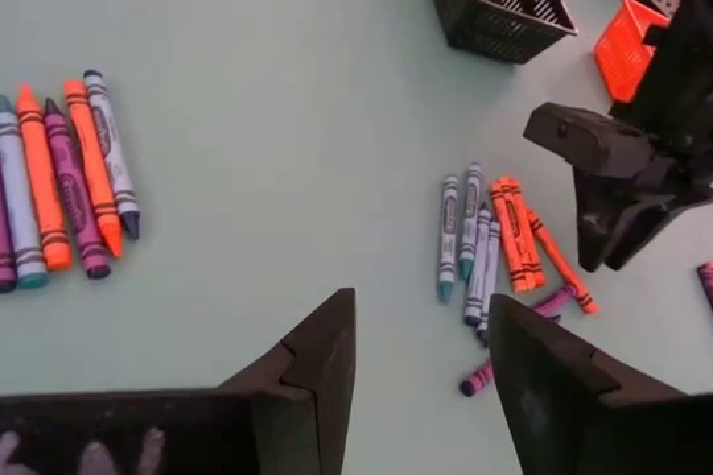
Q: If you push the blue-grey crayon @ x=32, y=276 sideways from its right side, as seen from the camera, does it move away from the gripper or toward the gripper?
A: Away from the gripper
Q: Treated as a south-up map, would the blue-grey crayon @ x=32, y=276 lie to the south of the orange crayon @ x=73, y=87?
A: No
Q: Of the two upright gridlines in a rule-of-thirds overlay, which one, right or left, is closer to the blue-grey crayon @ x=32, y=276?
A: Left
